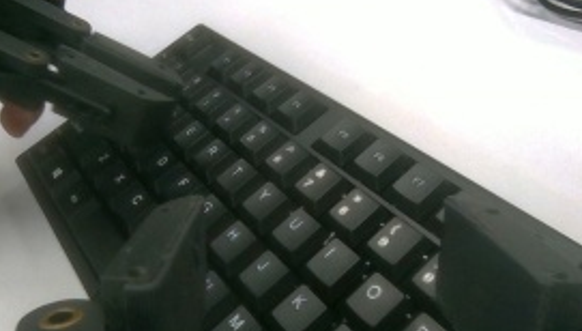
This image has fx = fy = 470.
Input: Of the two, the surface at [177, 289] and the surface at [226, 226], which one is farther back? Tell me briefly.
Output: Looks like the surface at [226, 226].
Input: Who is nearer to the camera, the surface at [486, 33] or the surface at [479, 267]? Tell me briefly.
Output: That's the surface at [479, 267].
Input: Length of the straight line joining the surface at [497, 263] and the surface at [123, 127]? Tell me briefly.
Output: I'd say 14.8 cm.
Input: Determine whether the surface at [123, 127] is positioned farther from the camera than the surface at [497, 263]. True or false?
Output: True
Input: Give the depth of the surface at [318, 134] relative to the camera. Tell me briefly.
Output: Maybe 19.5 cm.
